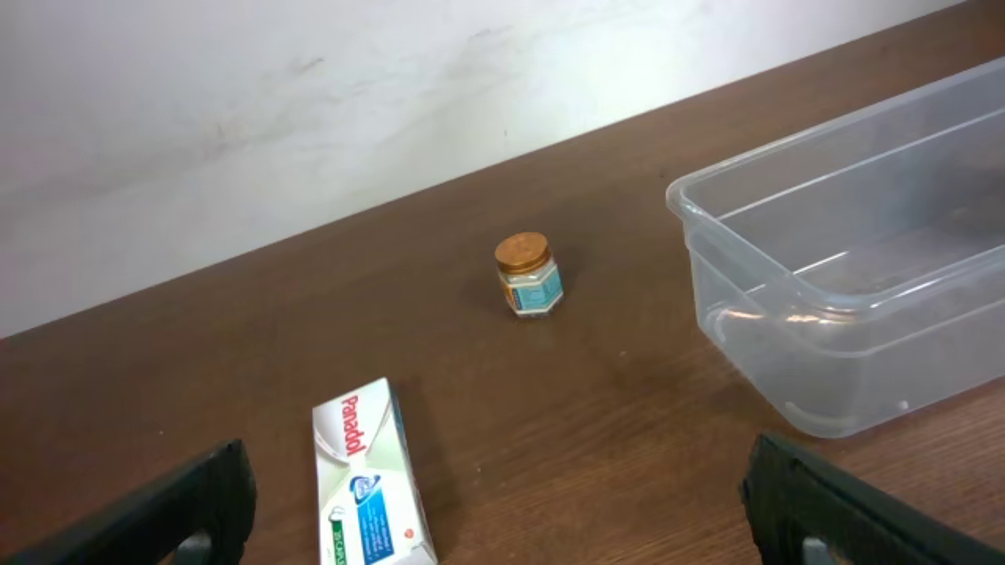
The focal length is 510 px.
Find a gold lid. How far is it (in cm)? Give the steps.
Position in the image: (522, 248)
Edges: (498, 262), (547, 244)
Size in pixels = sqrt((547 - 498)^2 + (262 - 244)^2) = 52 px
Real size: about 3.7 cm
Depth = focal length * real size / size in pixels = 510 * 3.7 / 52 = 36.3 cm
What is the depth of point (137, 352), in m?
0.49
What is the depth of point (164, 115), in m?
0.52
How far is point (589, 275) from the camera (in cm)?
40.3
